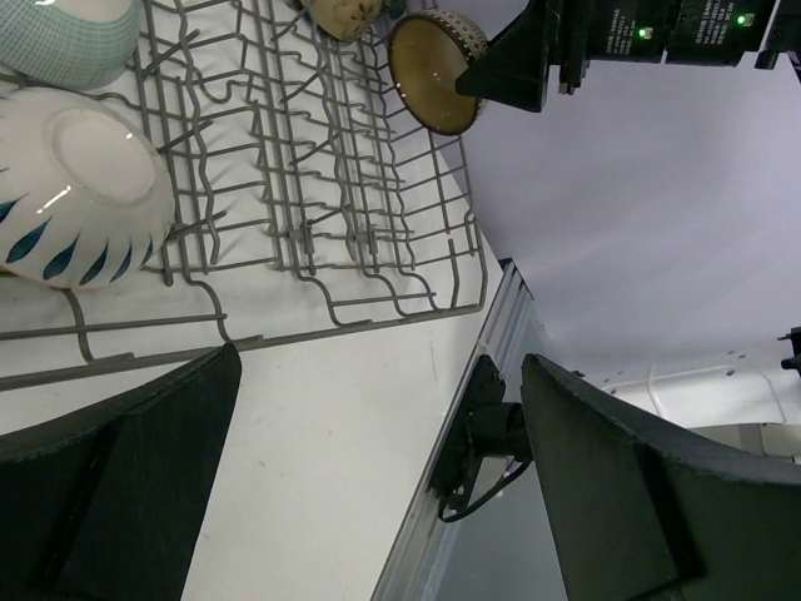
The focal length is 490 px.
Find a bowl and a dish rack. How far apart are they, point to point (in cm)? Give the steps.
Bowl: at (88, 203), depth ~ 24.2 cm
Dish rack: at (327, 219), depth ~ 46.9 cm
Difference in the image plane ~ 9.2 cm
Depth difference = 46.9 - 24.2 = 22.7 cm
Total distance = sqrt(difference in the image plane**2 + depth difference**2) = sqrt(9.2**2 + 22.7**2) = 24.5 cm
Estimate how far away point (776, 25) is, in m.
0.30
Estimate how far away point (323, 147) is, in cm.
46.7
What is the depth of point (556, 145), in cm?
63.1
